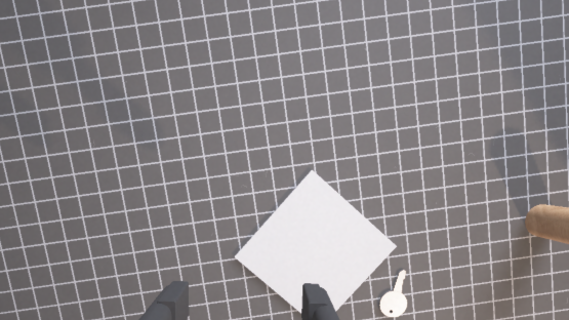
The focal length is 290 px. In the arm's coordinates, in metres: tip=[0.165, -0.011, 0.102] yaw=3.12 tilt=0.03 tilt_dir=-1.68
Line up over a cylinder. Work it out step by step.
Cylinder: at (566, 226)
Where the gripper would land: (253, 249)
Error right in the image ≈ 0.262 m
Error up in the image ≈ 0.036 m
Image right, in the arm's axes = (cos(yaw), sin(yaw)) = (cos(3.12), sin(3.12)) = (-1.000, 0.022)
Image up, in the arm's axes = (-sin(yaw), cos(yaw)) = (-0.022, -1.000)
Move = error right · image right + error up · image up = 0.262 · (-1.000, 0.022) + 0.036 · (-0.022, -1.000) = (-0.263, -0.030) m
New position = tip + move = (0.165, -0.011) + (-0.263, -0.030) = (-0.098, -0.041) m
Length of the move = √((-0.263)² + (-0.030)²) = 0.265 m
Already lined up (within 0.02 m)? 0.265 ≥ 0.02, so no
